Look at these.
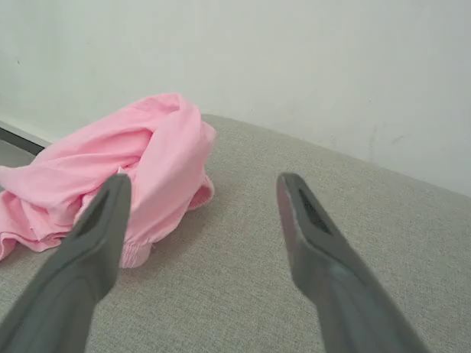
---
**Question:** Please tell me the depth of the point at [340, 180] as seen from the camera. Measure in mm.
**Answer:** 398

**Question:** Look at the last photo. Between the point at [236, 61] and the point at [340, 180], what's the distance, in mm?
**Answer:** 347

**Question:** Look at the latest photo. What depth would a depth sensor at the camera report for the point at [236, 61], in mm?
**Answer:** 655

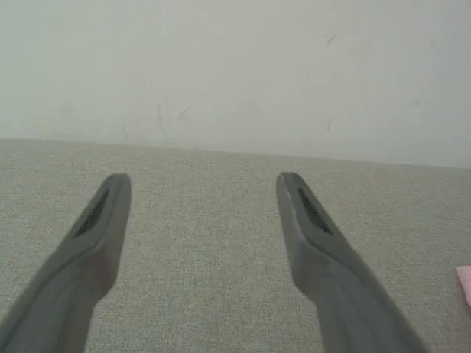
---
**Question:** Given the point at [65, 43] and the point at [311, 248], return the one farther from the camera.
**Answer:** point at [65, 43]

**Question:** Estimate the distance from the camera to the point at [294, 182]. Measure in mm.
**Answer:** 97

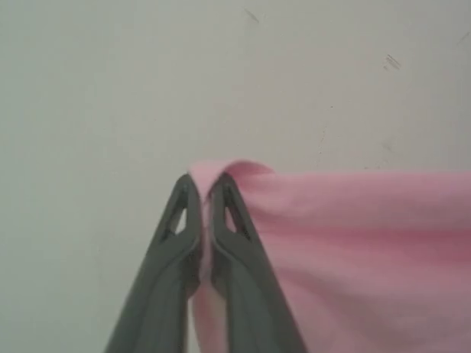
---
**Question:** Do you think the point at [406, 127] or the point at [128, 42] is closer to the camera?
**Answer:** point at [128, 42]

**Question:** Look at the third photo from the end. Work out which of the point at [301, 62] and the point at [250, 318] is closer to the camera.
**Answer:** point at [250, 318]

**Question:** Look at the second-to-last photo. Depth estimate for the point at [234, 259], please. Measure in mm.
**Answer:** 287

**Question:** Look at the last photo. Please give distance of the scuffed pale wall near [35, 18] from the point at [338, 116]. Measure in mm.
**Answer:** 264

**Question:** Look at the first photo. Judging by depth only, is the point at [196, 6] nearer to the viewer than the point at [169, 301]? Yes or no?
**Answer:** no

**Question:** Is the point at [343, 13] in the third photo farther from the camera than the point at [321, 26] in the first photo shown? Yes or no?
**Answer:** no

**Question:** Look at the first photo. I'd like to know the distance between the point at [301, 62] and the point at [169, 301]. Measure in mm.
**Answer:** 466

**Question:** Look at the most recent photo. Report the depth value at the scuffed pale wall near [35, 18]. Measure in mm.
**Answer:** 277

